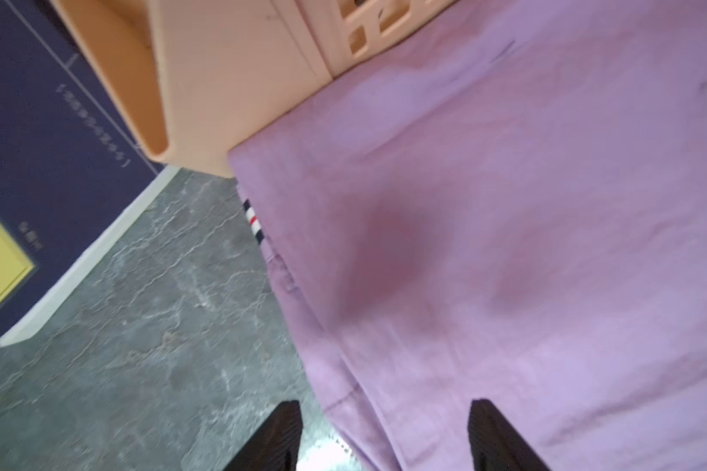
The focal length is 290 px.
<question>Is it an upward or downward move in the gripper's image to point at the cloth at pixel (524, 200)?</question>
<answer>Up</answer>
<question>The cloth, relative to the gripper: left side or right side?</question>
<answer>Right</answer>
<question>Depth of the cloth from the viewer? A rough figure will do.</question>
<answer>0.12 m</answer>
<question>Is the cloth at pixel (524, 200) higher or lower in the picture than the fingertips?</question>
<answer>Higher</answer>
